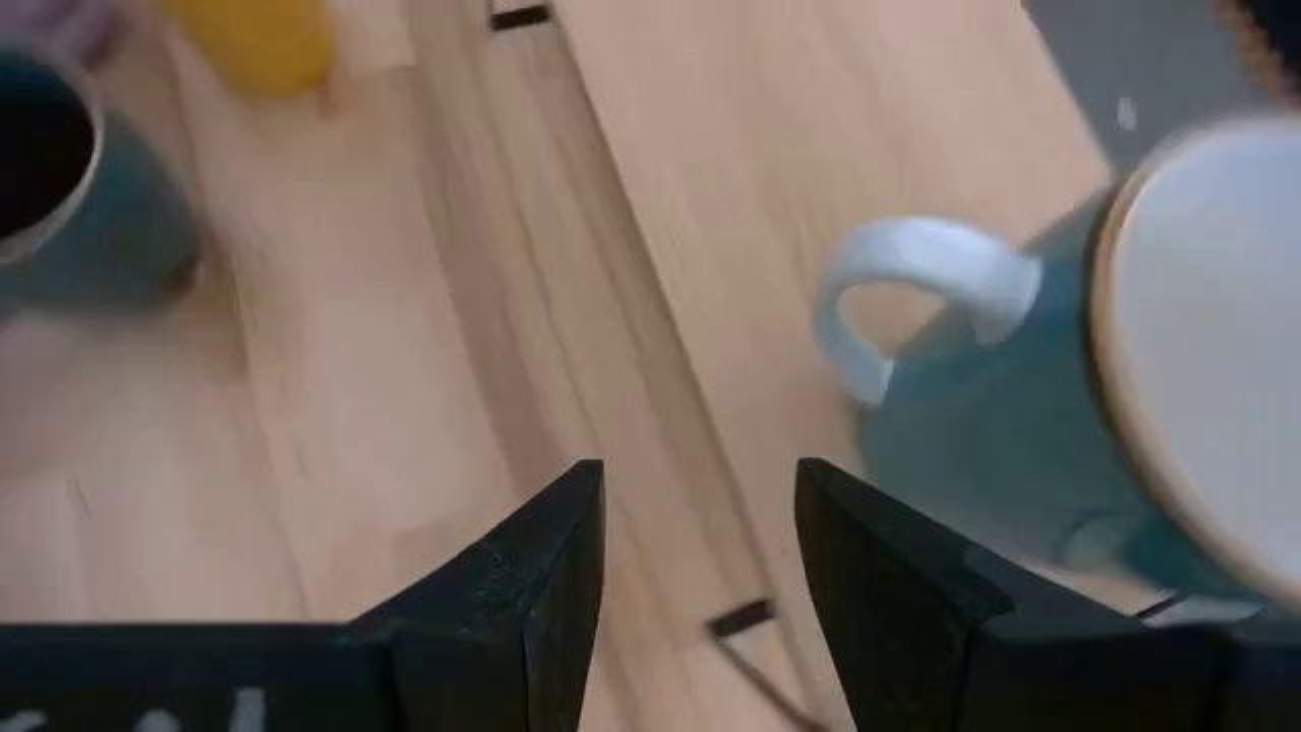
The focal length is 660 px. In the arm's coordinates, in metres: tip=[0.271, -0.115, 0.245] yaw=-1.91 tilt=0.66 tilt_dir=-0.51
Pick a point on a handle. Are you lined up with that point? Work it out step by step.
Handle: at (927, 253)
Going straight down, the gripper lands at: (601, 540)
Error right in the image ≈ 0.049 m
Error up in the image ≈ 0.048 m
Image right, in the arm's axes = (cos(yaw), sin(yaw)) = (cos(-1.91), sin(-1.91)) = (-0.333, -0.943)
Image up, in the arm's axes = (-sin(yaw), cos(yaw)) = (0.943, -0.333)
Move = error right × image right + error up × image up = 0.049 × (-0.333, -0.943) + 0.048 × (0.943, -0.333) = (0.029, -0.062) m
Target = tip + move = (0.271, -0.115) + (0.029, -0.062) = (0.300, -0.177) m
Distance to move = √(0.029² + (-0.062)²) = 0.068 m
Lined up (within 0.02 m)? 0.068 ≥ 0.02, so no
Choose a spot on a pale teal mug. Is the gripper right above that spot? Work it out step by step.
Pale teal mug: at (1082, 419)
Going straight down, the gripper lands at: (601, 540)
Error right in the image ≈ 0.071 m
Error up in the image ≈ 0.012 m
Image right, in the arm's axes = (cos(yaw), sin(yaw)) = (cos(-1.91), sin(-1.91)) = (-0.333, -0.943)
Image up, in the arm's axes = (-sin(yaw), cos(yaw)) = (0.943, -0.333)
Move = error right × image right + error up × image up = 0.071 × (-0.333, -0.943) + 0.012 × (0.943, -0.333) = (-0.012, -0.071) m
Target = tip + move = (0.271, -0.115) + (-0.012, -0.071) = (0.259, -0.186) m
Distance to move = √((-0.012)² + (-0.071)²) = 0.072 m
Lined up (within 0.02 m)? 0.072 ≥ 0.02, so no
